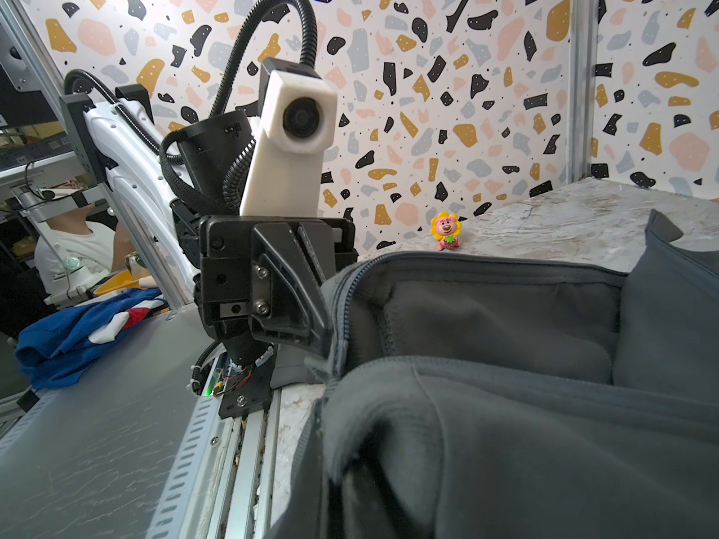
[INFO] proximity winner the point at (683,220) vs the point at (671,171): the point at (683,220)
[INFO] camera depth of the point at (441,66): 64.9 cm
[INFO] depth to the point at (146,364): 53.4 cm
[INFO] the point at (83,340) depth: 57.0 cm
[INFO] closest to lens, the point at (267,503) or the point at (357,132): the point at (267,503)
